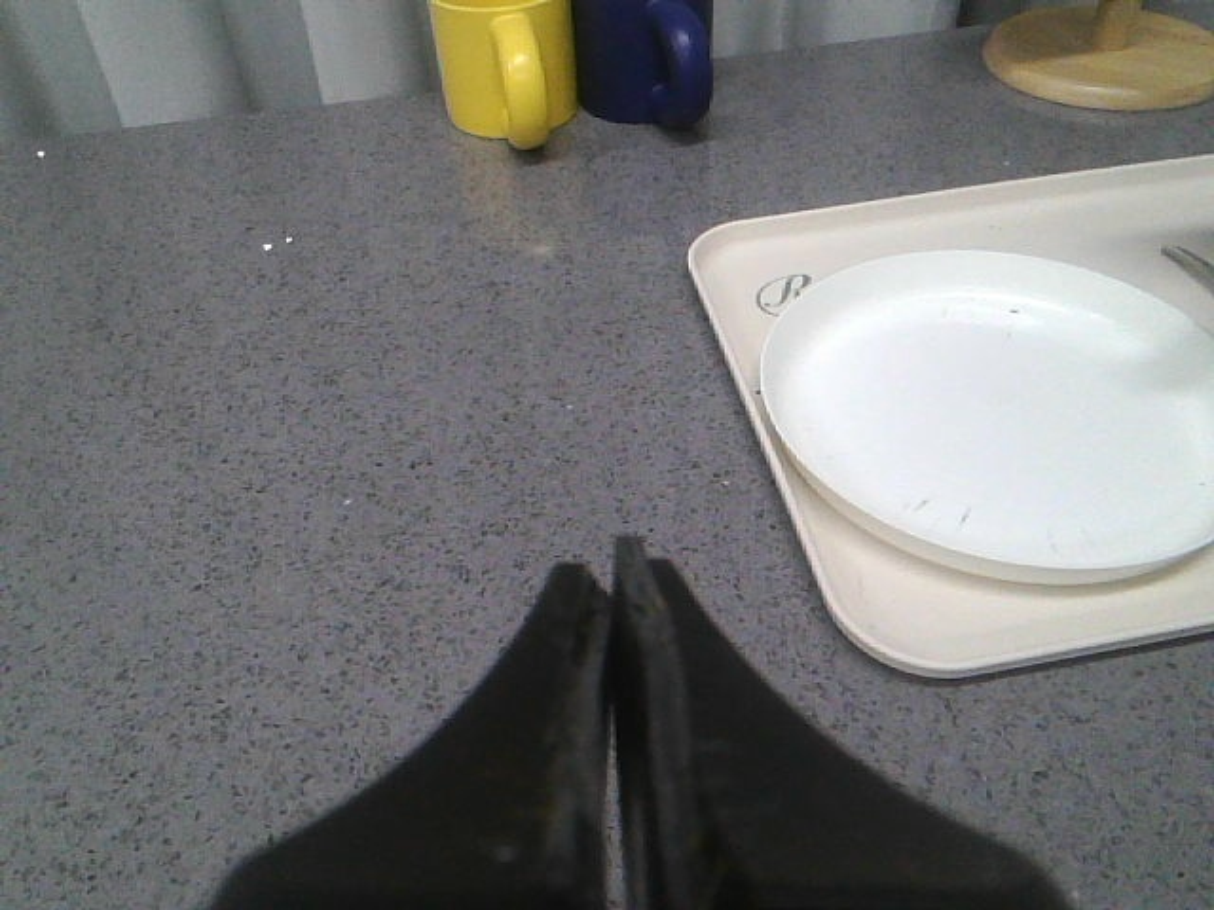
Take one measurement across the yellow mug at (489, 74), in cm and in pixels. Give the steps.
Actual span ≈ 8.2 cm
Opposite edges: (441, 74), (573, 74)
Apparent span = 573 - 441 = 132 px
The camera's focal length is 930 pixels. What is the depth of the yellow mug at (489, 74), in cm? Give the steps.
Depth = focal length × actual span / apparent span = 930 × 8.2 / 132 = 57.8 cm
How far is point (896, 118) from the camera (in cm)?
58.3
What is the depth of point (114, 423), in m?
0.407
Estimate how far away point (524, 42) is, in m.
0.529
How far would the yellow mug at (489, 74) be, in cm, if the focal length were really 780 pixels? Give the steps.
Depth = focal length × actual span / apparent span = 780 × 8.2 / 132 = 48.5 cm
